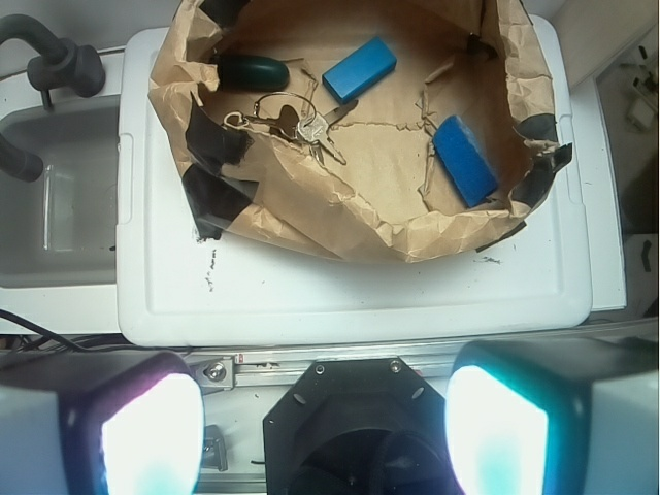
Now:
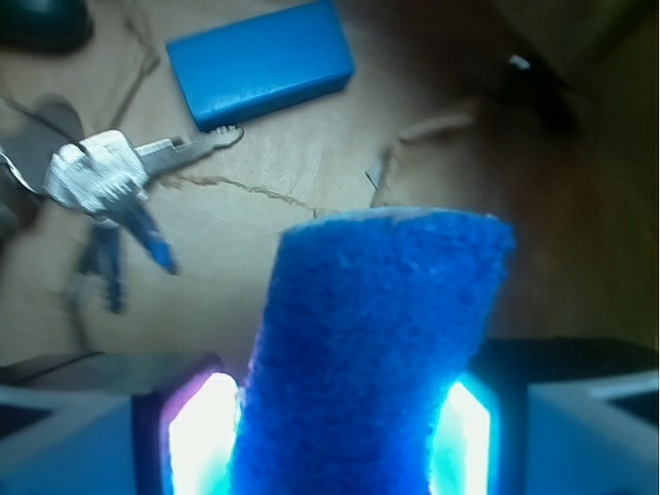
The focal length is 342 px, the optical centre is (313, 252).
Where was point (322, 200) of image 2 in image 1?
[398, 120]
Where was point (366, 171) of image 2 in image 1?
[415, 103]
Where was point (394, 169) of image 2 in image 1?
[427, 97]
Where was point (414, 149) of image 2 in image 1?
[433, 85]
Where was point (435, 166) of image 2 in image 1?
[447, 91]
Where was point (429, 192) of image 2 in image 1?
[447, 103]
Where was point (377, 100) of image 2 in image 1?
[411, 71]
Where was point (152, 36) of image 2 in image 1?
[312, 73]
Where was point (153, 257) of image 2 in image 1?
[335, 158]
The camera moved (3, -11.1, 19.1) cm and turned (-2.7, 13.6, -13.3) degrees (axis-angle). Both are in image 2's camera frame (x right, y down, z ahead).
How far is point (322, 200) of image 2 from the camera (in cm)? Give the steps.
In image 1: (398, 120)
Lens distortion: small
Without the rotation = (398, 120) rotated by (2.7, -13.6, 13.3) degrees = (346, 120)
Shift in y = 120 - 200 = -80 px
Pixels from centre = 120 - 252 = -132 px
Depth = (focal length · move down - pixels from centre · move ahead) / shift = (342 · (-11.1) - (-132) · 19.1) / (-80) = (-3796.2 - (-2521.2)) / (-80) = -1275 / (-80) = 15.9 cm
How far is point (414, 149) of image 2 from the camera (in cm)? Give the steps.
In image 1: (433, 85)
Lens distortion: small
Without the rotation = (433, 85) rotated by (2.7, -13.6, 13.3) degrees = (384, 98)
Shift in y = 98 - 149 = -51 px
Pixels from centre = 98 - 252 = -154 px
Depth = (focal length · move down - pixels from centre · move ahead) / shift = (342 · (-11.1) - (-154) · 19.1) / (-51) = (-3796.2 - (-2941.4)) / (-51) = -854.8 / (-51) = 16.8 cm
